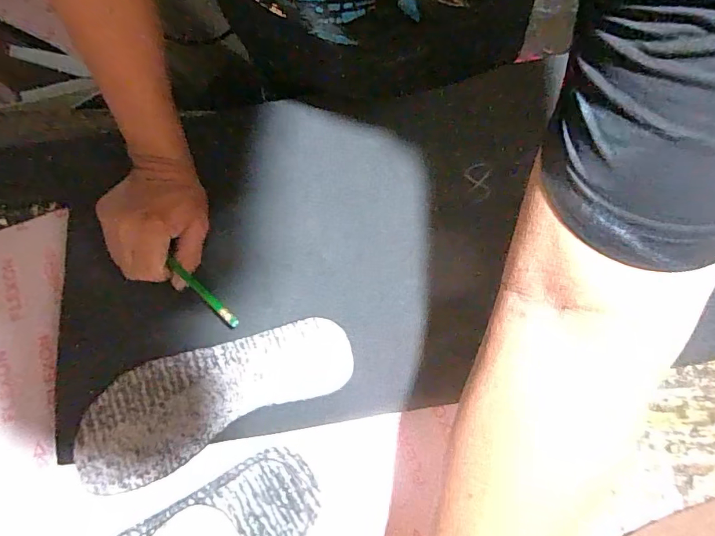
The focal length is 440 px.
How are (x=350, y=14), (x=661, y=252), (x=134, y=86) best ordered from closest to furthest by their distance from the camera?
(x=661, y=252) → (x=350, y=14) → (x=134, y=86)

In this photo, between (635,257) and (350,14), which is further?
(350,14)

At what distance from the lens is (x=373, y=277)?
0.42m

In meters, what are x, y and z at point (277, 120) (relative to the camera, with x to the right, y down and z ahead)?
(-0.085, -0.158, 0.470)

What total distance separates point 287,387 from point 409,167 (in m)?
0.25

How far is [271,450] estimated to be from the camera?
0.39 metres

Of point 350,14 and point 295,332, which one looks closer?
point 350,14

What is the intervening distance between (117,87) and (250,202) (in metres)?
0.15

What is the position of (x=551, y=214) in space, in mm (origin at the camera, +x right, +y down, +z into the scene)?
(90, -25, 201)

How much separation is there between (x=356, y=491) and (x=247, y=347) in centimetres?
15.9

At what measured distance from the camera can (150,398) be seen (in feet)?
1.28

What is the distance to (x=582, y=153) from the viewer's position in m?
0.18

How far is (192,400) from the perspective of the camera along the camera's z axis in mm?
391

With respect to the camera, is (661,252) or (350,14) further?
(350,14)

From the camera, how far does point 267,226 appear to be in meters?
0.44

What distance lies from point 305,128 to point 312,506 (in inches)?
14.39

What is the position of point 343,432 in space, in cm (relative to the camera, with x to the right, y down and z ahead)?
(-1.2, 14.9, 40.4)

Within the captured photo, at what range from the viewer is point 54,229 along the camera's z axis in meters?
0.46

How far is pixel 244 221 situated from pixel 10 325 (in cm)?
24.4

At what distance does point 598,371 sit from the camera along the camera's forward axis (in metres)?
0.21

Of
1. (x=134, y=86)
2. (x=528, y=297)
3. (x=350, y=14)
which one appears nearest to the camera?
(x=528, y=297)

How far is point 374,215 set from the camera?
444 millimetres

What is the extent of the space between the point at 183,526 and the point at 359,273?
26.1 centimetres
